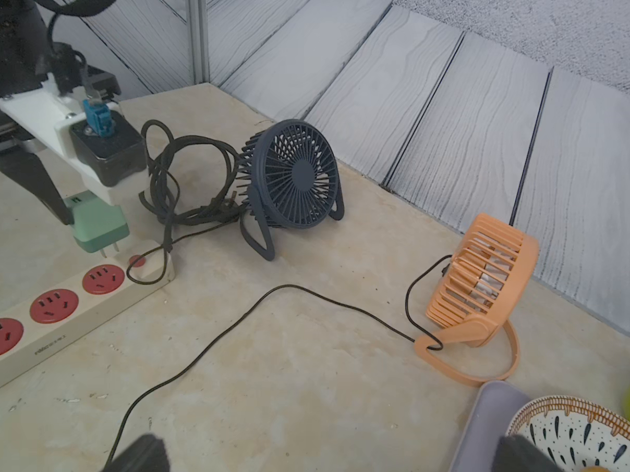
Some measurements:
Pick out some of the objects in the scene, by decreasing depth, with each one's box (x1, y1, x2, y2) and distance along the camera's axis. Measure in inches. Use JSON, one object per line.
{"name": "dark blue fan", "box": [238, 119, 344, 260], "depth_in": 16.6}
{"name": "orange fan", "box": [415, 214, 539, 387], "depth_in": 13.1}

